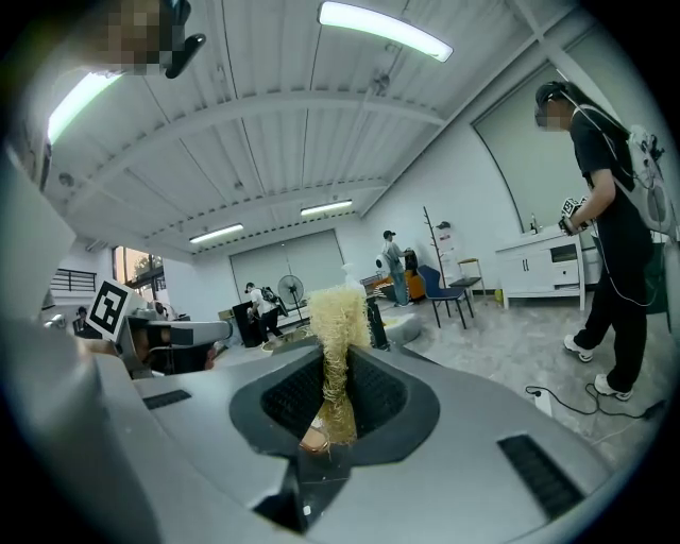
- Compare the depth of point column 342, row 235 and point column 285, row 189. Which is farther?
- Point column 342, row 235
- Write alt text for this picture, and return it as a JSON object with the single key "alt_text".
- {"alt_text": "Fisheye view from a gripper holding a yellowish fibrous bundle, with people, a white cabinet and a blue chair in a bright room behind it."}
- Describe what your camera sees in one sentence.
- A grey gripper holds a bundle of yellowish, stringy, mesh-like material in a white-walled room where several people stand or work among furniture and equipment.
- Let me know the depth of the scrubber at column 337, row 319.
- 0.3 feet
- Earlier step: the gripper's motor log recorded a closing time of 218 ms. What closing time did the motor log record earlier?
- 218 ms
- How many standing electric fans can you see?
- There is one standing fan in view.
